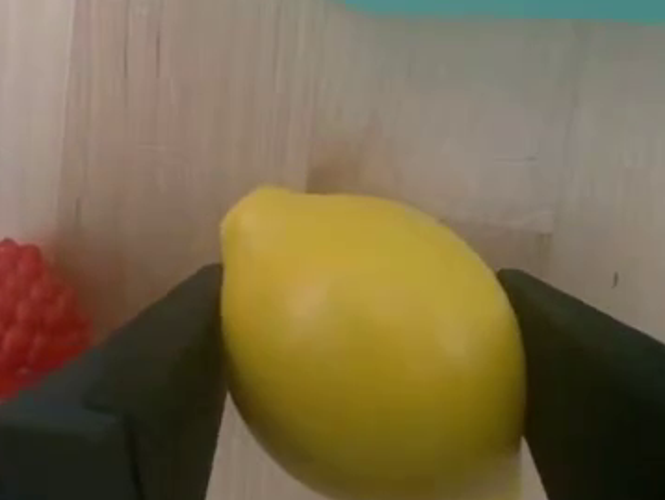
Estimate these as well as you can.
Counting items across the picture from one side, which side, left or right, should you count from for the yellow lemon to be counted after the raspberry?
Left.
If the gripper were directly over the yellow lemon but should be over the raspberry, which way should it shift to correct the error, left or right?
Left.
